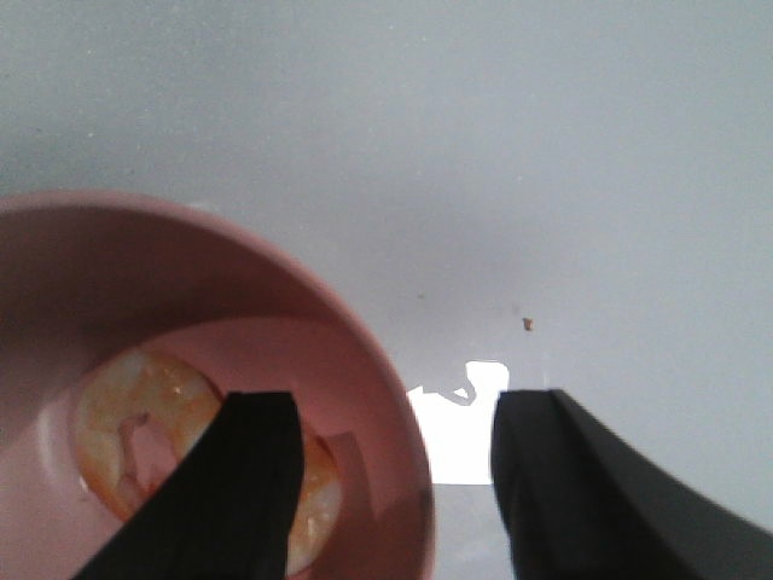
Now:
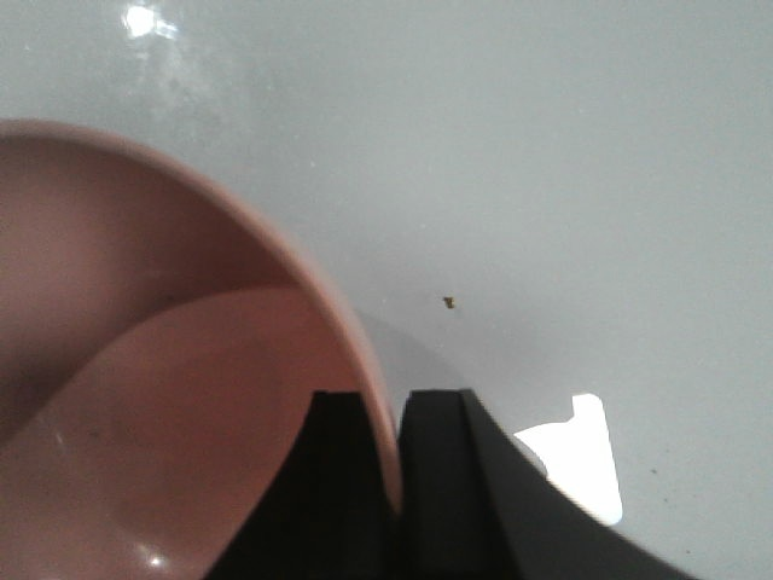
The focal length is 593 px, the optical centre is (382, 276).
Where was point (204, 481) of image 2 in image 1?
hidden
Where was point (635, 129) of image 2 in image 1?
[750, 184]
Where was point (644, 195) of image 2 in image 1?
[738, 251]
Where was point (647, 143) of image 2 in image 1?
[756, 201]
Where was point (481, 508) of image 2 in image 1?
on the gripper
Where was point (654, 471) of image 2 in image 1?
hidden
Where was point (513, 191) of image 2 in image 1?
[618, 216]
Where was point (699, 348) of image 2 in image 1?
[743, 408]
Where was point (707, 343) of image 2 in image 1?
[750, 405]
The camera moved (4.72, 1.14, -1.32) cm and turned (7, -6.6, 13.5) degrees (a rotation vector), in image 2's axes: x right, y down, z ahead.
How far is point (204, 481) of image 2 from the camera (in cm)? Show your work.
Same point in image 1: hidden, so can't triangulate
Depth ~ 16.3 cm
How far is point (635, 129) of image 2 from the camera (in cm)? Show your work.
Same point in image 1: (750, 184)
Lens distortion: small
With the camera's turn undone = (750, 184) rotated by (-7, 6.6, -13.5) degrees = (816, 156)
Parallax in x = 816 - 635 = 181 px
Pixels from centre = 816 - 382 = 434 px
Depth = (focal length * move right - pixels from centre * move ahead) / parallax = (593 * 4.72 - 434 * (-1.32)) / 181 = (2798.96 - (-572.88)) / 181 = 3371.84 / 181 = 18.6 cm
